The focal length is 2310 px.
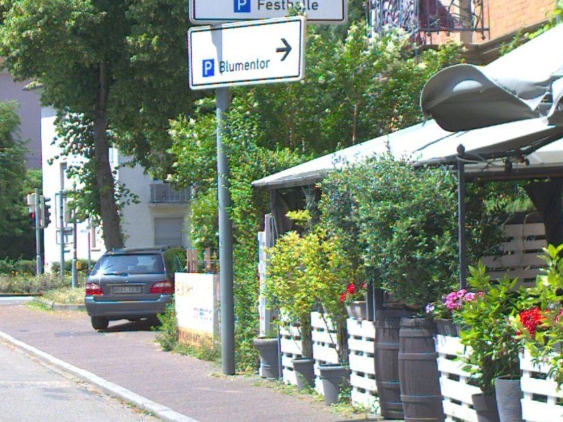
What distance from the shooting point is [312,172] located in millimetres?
24911

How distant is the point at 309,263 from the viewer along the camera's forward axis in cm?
2367

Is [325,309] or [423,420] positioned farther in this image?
[325,309]

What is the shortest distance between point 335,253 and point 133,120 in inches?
1273

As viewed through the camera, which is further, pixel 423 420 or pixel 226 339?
pixel 226 339

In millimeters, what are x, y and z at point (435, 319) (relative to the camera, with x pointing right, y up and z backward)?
(1212, -855, -18301)

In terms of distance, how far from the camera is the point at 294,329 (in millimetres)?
23659

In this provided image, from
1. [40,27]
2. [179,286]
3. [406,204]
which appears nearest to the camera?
[406,204]

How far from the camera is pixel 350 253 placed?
21.7 metres

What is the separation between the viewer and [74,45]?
49.3 metres

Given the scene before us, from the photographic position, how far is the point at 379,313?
68.7 feet

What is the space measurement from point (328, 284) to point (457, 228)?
12.4 ft

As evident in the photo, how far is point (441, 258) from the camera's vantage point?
1800 cm

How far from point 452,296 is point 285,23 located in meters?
8.88

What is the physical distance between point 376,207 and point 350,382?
6.65 feet

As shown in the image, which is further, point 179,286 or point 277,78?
point 179,286

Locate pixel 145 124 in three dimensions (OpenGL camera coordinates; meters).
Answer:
(-3.24, 2.05, -55.12)

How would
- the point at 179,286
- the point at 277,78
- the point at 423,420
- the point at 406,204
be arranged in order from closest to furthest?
the point at 406,204, the point at 423,420, the point at 277,78, the point at 179,286

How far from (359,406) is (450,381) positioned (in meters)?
3.41

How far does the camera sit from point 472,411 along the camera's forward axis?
17964 mm

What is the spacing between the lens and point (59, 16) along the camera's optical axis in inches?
1930

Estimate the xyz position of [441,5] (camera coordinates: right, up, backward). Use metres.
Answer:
(2.08, 2.66, -30.27)

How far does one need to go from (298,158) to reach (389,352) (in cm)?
587
